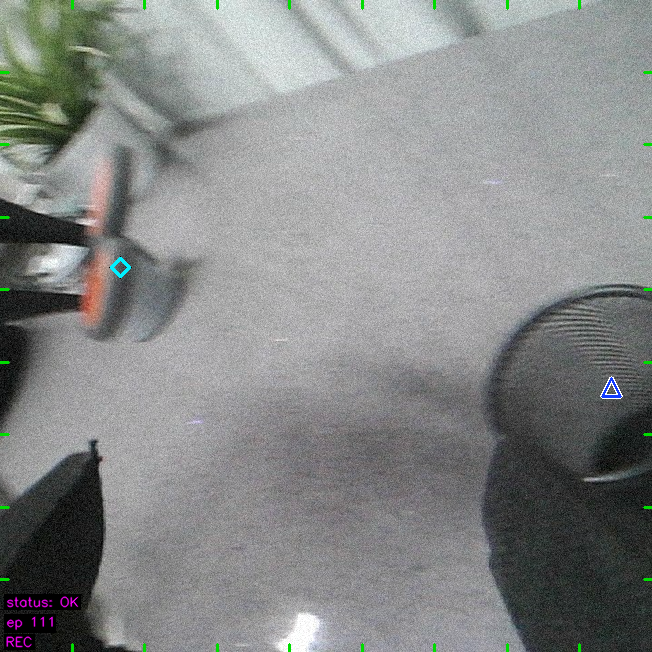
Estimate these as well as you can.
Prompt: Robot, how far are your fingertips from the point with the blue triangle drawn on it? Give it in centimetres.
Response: 26.0 cm

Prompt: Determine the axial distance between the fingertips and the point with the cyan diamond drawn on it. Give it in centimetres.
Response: 19.0 cm

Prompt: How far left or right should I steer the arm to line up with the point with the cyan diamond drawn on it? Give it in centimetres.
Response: left by 7.7 cm

